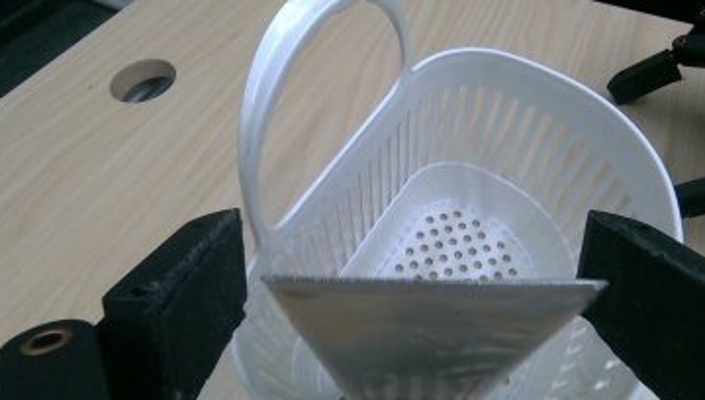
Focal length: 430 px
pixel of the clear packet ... not in the image
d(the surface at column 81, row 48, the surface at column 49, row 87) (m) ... 0.047
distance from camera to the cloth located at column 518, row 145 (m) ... cloth not found
